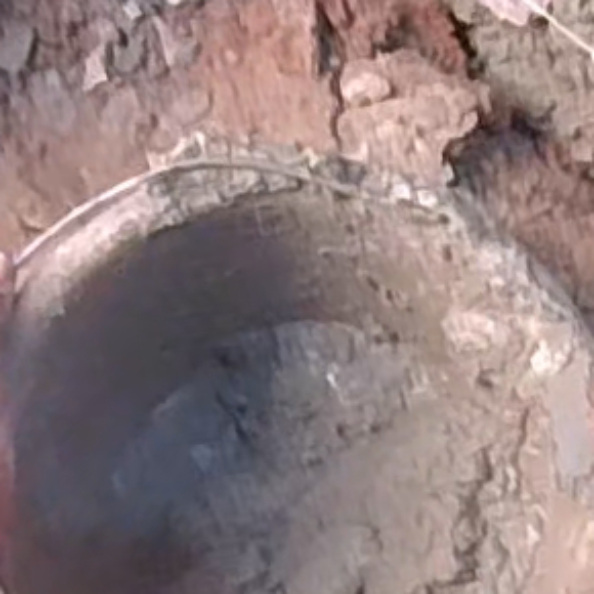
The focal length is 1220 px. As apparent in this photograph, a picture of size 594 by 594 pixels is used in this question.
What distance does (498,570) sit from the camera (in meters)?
0.511

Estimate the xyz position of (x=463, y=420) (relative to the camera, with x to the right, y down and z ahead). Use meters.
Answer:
(0.074, 0.055, 0.535)

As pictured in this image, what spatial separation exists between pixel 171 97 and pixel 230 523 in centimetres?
24.7

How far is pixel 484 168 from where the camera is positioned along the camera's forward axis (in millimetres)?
656

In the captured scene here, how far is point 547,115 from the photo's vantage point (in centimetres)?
68.2

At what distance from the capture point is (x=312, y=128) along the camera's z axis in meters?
0.664

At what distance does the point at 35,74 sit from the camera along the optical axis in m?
0.703

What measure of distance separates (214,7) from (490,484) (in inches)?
12.78

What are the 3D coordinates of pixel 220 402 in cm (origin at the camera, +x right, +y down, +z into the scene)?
(-3.7, 5.1, 60.0)

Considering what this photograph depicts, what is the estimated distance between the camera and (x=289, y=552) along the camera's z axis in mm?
558

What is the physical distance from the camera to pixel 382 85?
653 millimetres

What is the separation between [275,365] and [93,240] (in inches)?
5.95

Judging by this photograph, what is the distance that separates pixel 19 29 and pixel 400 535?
0.377 metres

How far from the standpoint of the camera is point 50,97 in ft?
2.289

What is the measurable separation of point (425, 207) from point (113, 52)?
11.17 inches

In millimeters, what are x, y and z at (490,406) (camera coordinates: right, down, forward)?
(85, 48, 528)

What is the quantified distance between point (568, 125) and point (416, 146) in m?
0.100

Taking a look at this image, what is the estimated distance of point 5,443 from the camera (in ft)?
1.393
